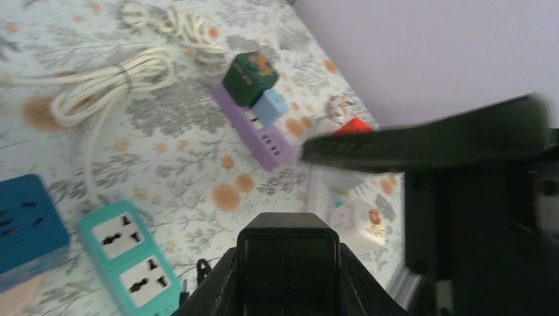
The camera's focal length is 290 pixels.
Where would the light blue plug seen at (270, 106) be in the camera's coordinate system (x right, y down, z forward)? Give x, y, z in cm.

(-1.5, -7.4, 42.3)

